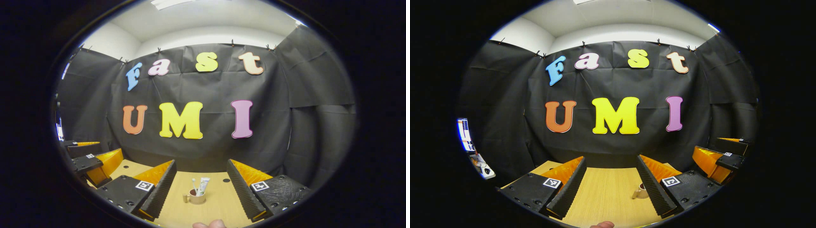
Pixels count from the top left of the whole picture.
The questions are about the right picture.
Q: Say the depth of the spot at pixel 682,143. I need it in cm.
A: 57.7 cm
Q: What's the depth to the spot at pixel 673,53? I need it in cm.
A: 53.6 cm
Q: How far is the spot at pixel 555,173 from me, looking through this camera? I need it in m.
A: 0.081 m
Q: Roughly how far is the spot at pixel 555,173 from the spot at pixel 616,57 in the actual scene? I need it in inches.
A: 29.2 in
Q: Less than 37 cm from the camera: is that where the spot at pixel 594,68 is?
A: no
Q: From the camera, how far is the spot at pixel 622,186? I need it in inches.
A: 17.2 in
